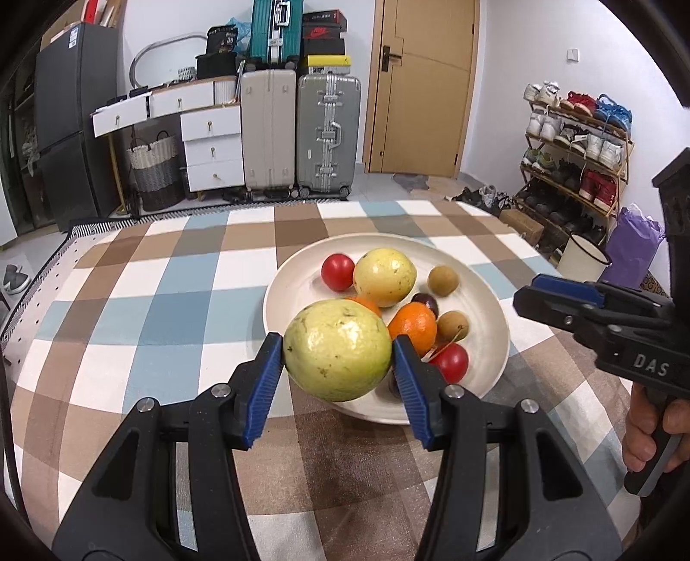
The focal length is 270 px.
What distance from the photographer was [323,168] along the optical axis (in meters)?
1.605

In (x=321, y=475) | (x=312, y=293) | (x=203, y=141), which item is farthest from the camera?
(x=203, y=141)

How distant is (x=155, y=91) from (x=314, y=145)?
44.40 inches

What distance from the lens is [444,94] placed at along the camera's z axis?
73.79 inches

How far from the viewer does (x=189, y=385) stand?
0.176m

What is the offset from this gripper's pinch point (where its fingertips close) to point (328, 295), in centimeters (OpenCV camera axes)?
(-0.9, -1.1, 13.6)

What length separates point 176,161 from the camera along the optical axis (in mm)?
1507

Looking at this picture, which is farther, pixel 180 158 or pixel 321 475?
pixel 180 158

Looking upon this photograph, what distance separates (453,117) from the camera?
202.5 cm

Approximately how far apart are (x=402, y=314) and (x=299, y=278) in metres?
0.117

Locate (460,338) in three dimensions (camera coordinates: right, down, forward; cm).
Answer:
(10.6, 5.8, 20.7)

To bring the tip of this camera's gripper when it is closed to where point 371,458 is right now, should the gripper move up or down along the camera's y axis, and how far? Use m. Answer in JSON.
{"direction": "down", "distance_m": 0.092}

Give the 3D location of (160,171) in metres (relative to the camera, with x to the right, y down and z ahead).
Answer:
(-1.206, -0.679, 1.415)

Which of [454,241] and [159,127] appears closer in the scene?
[454,241]

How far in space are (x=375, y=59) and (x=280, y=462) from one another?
2377mm

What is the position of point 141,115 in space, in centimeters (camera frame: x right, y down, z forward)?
(-124.1, -97.9, 110.8)

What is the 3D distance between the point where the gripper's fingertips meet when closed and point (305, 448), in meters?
0.090

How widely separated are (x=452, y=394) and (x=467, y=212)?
19.36 inches

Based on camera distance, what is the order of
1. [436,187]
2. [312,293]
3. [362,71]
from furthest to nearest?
[436,187]
[362,71]
[312,293]

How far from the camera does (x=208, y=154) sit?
1420 millimetres

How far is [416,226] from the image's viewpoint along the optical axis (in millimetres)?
408

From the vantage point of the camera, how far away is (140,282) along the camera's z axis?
0.862 ft

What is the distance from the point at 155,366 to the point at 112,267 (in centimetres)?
21.0

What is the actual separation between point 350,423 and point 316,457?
0.120 feet

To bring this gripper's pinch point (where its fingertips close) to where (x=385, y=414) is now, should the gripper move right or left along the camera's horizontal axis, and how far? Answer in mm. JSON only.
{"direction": "right", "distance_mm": 33}

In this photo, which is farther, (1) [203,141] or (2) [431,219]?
(1) [203,141]

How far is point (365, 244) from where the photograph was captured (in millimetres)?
312
